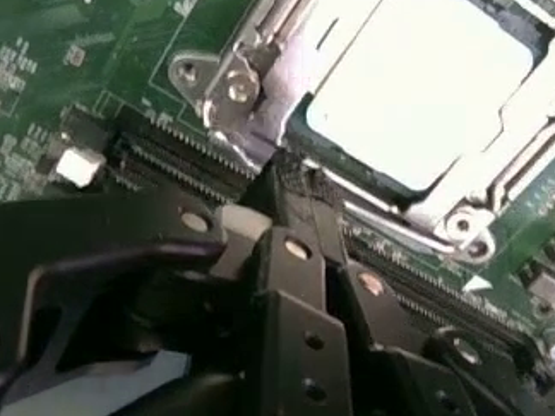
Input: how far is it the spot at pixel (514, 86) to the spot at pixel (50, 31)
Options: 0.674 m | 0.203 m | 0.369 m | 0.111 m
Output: 0.111 m
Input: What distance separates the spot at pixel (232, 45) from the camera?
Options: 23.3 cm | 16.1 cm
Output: 16.1 cm
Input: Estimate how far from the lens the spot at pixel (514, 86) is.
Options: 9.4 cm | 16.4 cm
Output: 16.4 cm
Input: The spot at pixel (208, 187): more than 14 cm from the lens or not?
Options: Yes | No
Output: Yes
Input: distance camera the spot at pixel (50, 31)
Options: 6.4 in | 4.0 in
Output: 6.4 in
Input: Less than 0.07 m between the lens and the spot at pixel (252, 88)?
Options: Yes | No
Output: No
